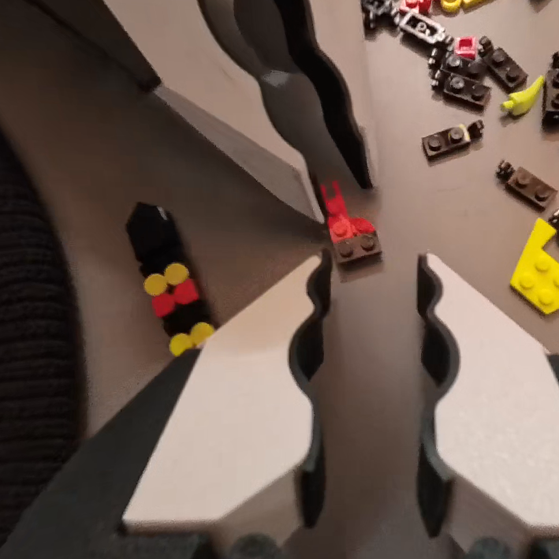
Depth check: is the surface at (507, 413) in front of the surface at (260, 56) from the camera's point of view?
yes
Can you tell how far the surface at (341, 466) is from the camera (cm)? Reply in plain English.
The surface at (341, 466) sits about 15.2 centimetres away.
Distance of the surface at (373, 235) from the lens (cm)? Reply in plain English.
The camera is 16.1 centimetres from the surface at (373, 235).
does the surface at (69, 507) sit further than 4 centimetres away from the lens
yes
So how far is the surface at (410, 535) from the surface at (260, 56) (cm)? Reply in plain English.
About 17.7 centimetres apart.
What's the distance to the surface at (3, 452) from the camera position (cm)? Reply in plain English.
The depth is 16.9 centimetres.
Is the surface at (410, 535) less than 10 centimetres away from where the picture was taken?
no
